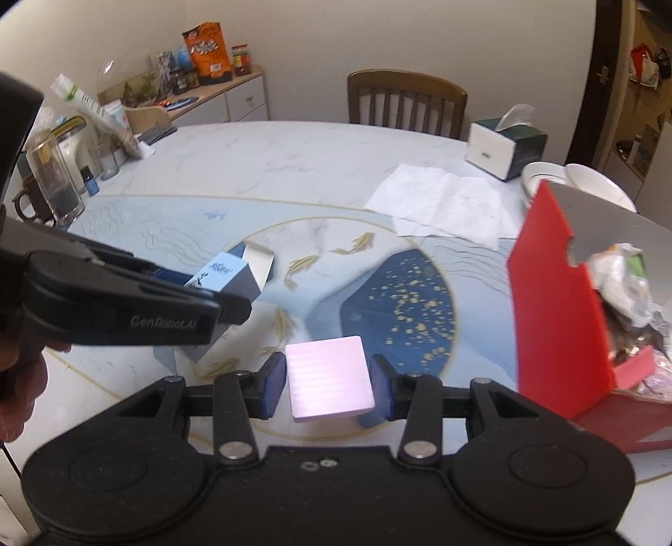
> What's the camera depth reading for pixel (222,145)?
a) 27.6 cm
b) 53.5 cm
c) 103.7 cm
b
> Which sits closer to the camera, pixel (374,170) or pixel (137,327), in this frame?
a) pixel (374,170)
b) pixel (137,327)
b
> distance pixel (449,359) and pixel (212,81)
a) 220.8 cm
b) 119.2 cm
b
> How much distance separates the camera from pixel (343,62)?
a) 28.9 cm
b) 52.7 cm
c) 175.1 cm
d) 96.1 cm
d
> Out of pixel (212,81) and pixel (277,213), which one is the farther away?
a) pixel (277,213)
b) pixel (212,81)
b
